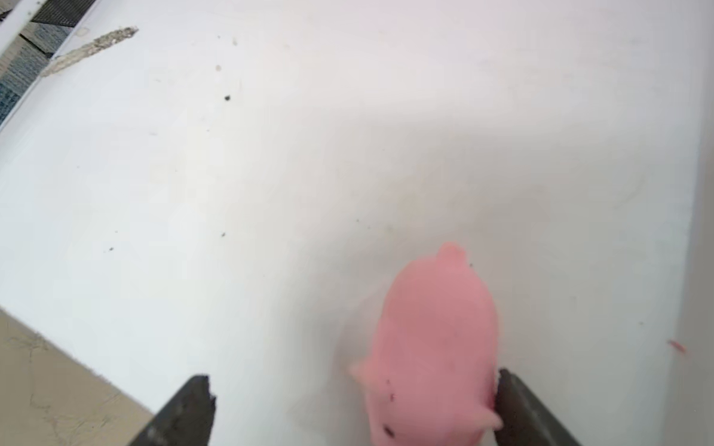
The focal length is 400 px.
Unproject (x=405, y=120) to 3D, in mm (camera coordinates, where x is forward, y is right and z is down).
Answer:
(143, 18, -35)

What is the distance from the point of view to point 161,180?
15.5cm

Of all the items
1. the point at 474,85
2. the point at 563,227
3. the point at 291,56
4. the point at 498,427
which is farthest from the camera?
the point at 291,56

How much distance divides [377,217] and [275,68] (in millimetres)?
77

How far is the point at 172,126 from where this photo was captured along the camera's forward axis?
163 mm

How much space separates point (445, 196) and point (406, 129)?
0.027 meters

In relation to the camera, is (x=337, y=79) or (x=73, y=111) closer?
(x=337, y=79)

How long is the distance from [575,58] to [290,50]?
0.109 meters

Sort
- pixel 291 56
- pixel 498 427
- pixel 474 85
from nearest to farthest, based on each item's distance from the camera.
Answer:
pixel 498 427, pixel 474 85, pixel 291 56

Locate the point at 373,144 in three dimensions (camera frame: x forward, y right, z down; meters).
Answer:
(0.143, 0.006, -0.027)

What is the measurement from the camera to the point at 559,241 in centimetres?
12.0

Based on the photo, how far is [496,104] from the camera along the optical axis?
138 millimetres

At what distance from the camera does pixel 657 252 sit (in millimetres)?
114

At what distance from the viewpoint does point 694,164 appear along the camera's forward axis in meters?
0.120

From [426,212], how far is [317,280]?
0.132ft

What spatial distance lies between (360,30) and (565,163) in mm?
92

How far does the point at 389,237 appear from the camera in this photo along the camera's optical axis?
0.429ft

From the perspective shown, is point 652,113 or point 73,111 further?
point 73,111

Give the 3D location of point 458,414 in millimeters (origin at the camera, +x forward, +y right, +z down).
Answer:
(90, 21, 37)

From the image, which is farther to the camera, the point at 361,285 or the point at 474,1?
the point at 474,1

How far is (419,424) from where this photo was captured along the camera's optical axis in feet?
0.299

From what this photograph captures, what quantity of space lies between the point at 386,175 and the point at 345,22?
0.070m

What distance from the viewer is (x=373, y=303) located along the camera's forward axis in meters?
0.125
